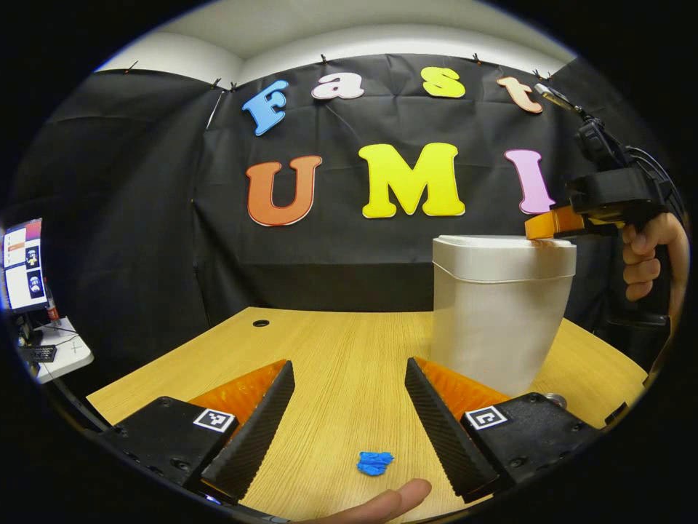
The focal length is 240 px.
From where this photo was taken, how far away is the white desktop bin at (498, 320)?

227 millimetres

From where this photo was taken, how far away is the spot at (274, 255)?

753 millimetres

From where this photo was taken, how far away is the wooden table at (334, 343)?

520 millimetres

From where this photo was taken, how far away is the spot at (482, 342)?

238 millimetres

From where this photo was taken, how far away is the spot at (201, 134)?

725 millimetres

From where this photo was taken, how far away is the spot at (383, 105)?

691 millimetres

